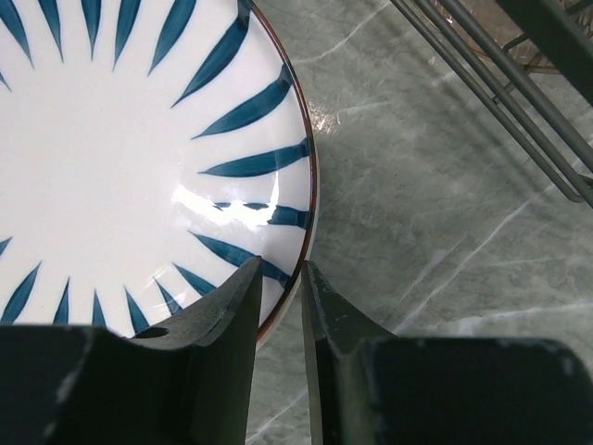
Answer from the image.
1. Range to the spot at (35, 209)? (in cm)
about 16.6 centimetres
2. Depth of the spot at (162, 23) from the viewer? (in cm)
about 14.2 centimetres
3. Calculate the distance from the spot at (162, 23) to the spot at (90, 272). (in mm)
about 113 millimetres
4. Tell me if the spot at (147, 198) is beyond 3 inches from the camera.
yes
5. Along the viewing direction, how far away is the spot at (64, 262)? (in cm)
about 16.8 centimetres
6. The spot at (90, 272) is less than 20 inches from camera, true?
yes
